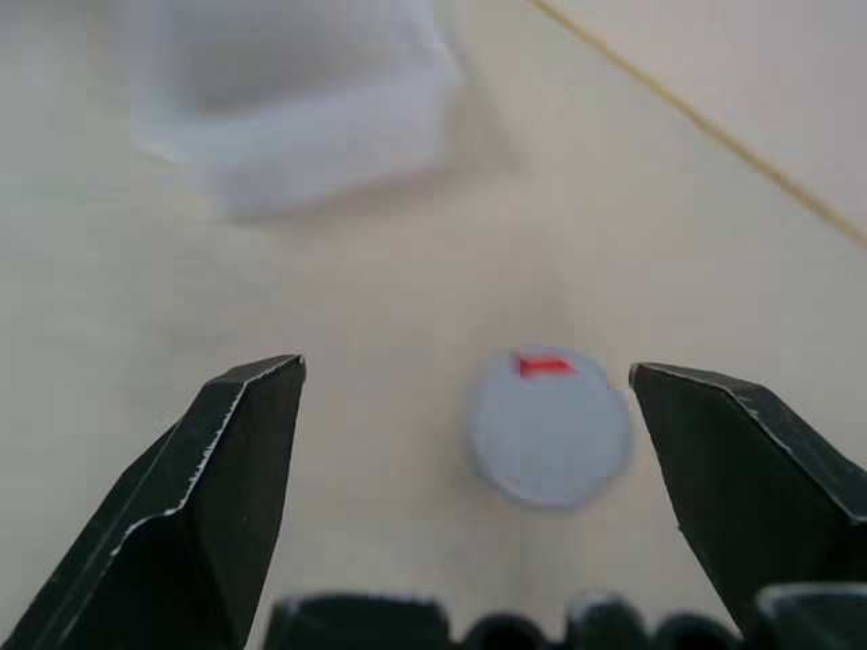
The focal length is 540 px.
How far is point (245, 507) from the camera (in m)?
0.07
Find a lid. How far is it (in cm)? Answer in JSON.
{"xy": [547, 427], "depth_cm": 16.3}
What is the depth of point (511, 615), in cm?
6.2
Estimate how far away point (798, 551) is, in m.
0.06
